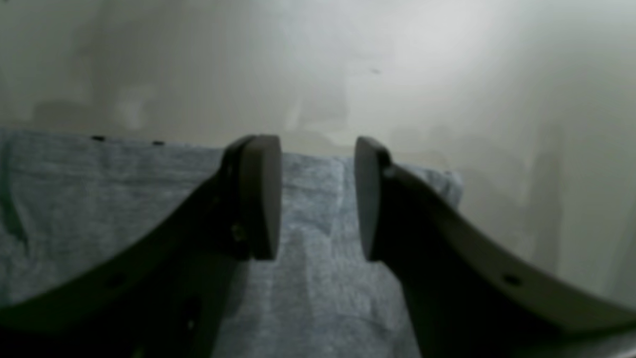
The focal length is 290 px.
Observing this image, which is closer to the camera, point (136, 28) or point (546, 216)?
point (136, 28)

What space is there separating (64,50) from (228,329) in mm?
182

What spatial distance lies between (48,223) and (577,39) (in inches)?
16.37

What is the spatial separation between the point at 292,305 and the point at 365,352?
0.06m

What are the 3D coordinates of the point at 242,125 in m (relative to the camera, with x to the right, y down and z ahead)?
(-0.047, -0.033, 0.180)

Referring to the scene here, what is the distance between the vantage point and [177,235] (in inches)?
2.72

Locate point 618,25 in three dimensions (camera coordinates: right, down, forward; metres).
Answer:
(0.284, -0.145, 0.268)

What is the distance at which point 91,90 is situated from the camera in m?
0.16

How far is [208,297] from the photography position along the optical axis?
0.08 meters

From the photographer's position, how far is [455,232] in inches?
2.63

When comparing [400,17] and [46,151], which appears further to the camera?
[400,17]

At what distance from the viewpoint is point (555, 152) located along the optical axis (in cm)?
24.9

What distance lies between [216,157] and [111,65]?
0.07 metres

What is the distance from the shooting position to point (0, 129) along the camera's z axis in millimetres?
147

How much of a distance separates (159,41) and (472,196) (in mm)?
241

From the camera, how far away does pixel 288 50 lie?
0.19m

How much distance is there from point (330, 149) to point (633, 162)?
0.990 feet

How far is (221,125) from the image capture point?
17.7 cm

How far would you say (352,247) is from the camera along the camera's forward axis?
196mm

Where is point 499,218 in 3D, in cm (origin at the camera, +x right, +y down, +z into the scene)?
(14.8, 3.3, 23.5)
